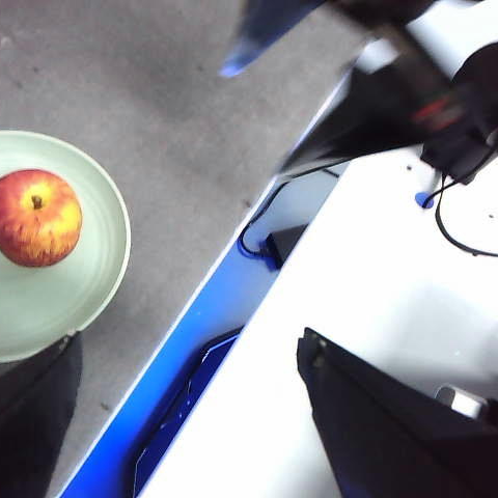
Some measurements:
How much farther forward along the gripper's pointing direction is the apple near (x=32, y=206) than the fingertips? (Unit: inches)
approximately 8.5 inches
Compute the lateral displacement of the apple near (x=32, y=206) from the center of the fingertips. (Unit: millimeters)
left: 115 millimeters
